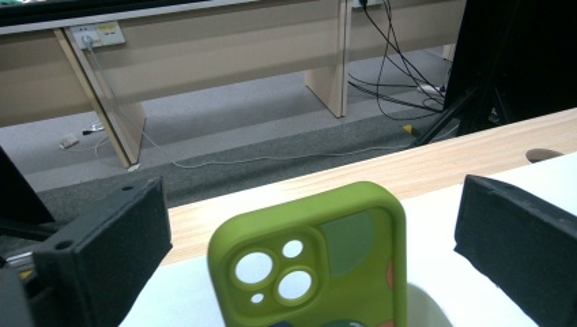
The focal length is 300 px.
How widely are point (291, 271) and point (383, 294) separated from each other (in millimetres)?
45

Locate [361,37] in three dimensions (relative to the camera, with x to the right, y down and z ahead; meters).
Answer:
(0.375, -0.646, 1.501)

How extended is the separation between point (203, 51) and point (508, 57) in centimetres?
129.5

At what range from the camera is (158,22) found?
4.084ft

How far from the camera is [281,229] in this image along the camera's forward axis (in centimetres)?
9.8

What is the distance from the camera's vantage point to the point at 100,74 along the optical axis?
4.280ft

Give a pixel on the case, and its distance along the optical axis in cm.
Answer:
(320,266), 10.9 cm

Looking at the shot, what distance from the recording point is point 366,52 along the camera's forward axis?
155.8 centimetres

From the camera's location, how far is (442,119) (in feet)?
4.482

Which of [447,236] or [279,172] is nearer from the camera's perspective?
[447,236]

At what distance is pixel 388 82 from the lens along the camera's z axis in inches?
77.56

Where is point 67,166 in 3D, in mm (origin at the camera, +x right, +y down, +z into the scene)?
(-1215, 15, 1614)

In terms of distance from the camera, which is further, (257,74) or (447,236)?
(257,74)

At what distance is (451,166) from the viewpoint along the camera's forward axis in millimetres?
373

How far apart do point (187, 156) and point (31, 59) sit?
749 mm

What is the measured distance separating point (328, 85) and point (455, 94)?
2.287 ft

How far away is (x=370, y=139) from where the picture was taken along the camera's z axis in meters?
1.574

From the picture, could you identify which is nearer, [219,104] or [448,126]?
[448,126]
